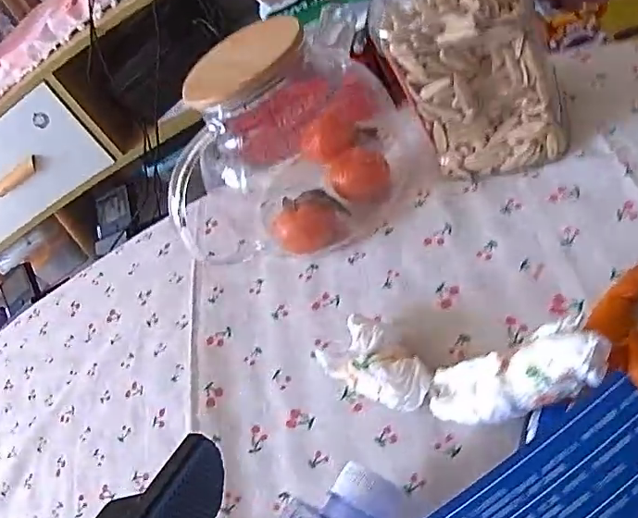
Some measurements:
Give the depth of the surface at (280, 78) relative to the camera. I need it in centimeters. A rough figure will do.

approximately 32 centimeters

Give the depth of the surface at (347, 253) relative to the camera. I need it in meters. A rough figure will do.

approximately 0.37 meters

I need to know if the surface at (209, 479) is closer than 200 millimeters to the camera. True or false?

true

